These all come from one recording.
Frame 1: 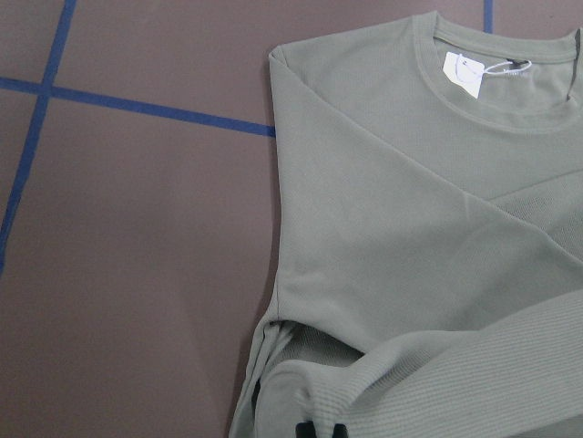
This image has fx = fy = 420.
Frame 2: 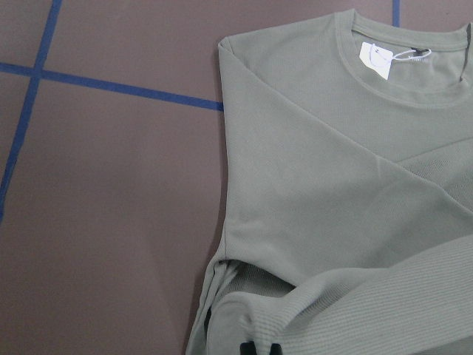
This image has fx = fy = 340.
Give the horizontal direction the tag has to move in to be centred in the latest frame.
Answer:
left
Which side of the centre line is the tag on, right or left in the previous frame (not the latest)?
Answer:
right
